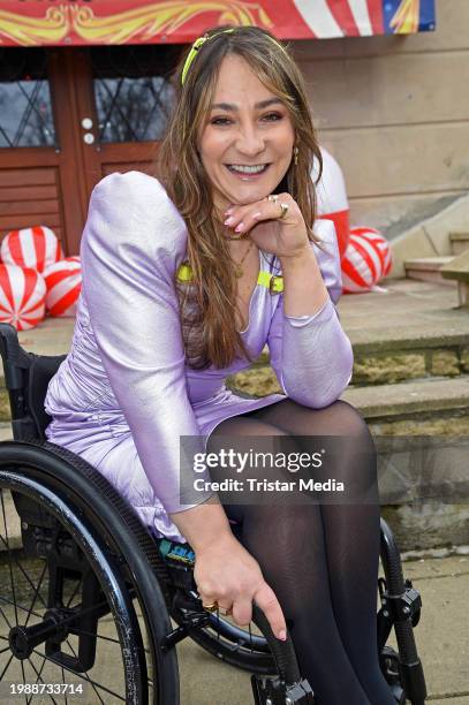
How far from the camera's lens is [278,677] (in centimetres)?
103

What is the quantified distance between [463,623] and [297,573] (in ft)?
3.12

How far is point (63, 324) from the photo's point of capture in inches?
136

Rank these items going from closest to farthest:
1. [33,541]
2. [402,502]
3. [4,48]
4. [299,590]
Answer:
[299,590] < [33,541] < [402,502] < [4,48]

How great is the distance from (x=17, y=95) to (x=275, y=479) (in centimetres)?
371

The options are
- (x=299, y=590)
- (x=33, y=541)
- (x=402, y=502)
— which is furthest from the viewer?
(x=402, y=502)

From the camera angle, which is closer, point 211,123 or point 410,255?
point 211,123

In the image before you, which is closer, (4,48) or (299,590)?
(299,590)

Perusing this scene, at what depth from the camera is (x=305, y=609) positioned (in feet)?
3.53

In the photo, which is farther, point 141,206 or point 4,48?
point 4,48

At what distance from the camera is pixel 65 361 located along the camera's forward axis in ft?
4.45

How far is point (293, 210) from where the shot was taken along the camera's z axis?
117 centimetres

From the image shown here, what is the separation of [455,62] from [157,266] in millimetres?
4112

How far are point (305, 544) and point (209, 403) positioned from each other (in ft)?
1.13

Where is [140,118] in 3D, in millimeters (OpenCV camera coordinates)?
(-554, -1375, 4367)

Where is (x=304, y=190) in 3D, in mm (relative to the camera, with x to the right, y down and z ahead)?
(127, -292, 1343)

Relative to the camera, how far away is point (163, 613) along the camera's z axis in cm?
105

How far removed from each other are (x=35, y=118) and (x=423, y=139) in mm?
2348

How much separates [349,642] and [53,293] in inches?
108

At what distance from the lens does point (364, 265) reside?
4.04 m

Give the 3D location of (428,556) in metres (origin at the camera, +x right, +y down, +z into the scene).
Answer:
(0.57, 0.60, 2.20)

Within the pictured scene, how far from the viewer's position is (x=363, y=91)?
4.54m

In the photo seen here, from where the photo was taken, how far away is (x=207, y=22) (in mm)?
3861
